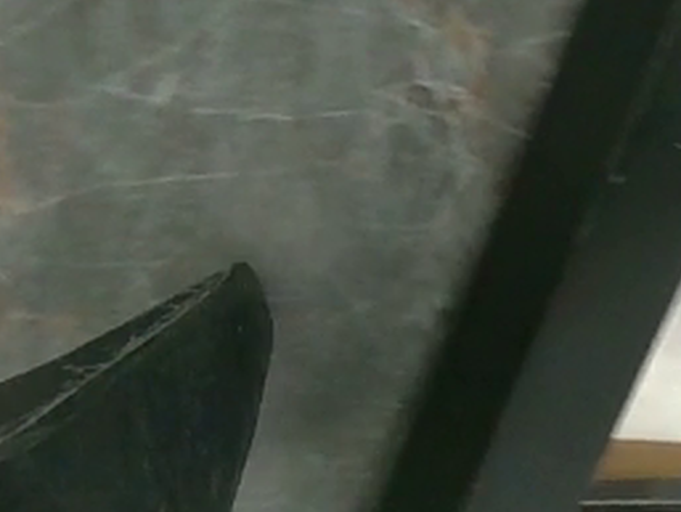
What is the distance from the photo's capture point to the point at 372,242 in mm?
162

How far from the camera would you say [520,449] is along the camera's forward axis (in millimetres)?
172

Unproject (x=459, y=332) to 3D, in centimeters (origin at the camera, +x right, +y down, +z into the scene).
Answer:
(1.8, 1.1, 17.3)

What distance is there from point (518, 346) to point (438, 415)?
2.0cm

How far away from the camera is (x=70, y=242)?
0.149 meters

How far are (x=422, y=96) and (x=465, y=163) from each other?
13 millimetres

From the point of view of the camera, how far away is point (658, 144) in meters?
0.152

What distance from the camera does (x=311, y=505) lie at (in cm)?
18.4

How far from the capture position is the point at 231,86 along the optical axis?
14.4cm

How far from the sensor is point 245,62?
143 millimetres

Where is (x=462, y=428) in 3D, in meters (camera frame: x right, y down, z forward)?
(0.019, 0.026, 0.174)

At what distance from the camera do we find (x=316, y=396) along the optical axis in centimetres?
17.3

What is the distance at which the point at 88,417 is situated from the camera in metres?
0.107

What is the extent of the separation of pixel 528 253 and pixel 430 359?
0.025 meters

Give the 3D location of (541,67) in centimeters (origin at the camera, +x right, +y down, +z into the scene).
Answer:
(2.8, -2.6, 15.6)

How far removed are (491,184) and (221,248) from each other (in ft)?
0.125

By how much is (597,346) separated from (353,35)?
58 millimetres
